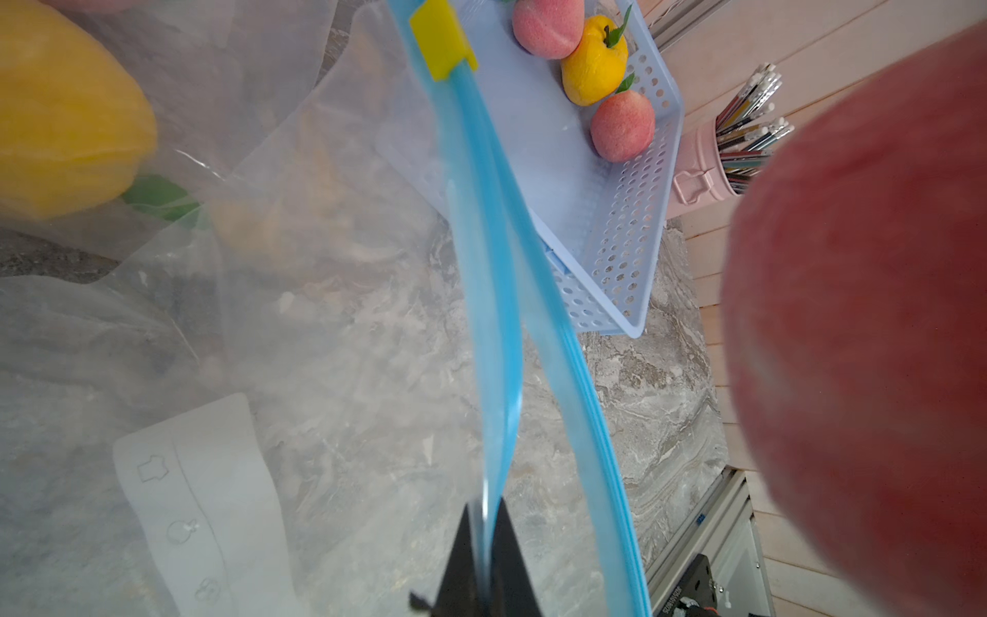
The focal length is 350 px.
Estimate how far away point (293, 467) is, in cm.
19.5
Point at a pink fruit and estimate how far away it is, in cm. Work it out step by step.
Position in the image: (546, 22)
Edges: (513, 29), (582, 29)
Apparent size = 582 − 513 = 69 px
True size ≈ 6.8 cm
Distance = focal length × true size ÷ apparent size = 350 × 6.8 ÷ 69 = 34.5 cm
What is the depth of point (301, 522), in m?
0.193
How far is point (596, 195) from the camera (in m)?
0.416
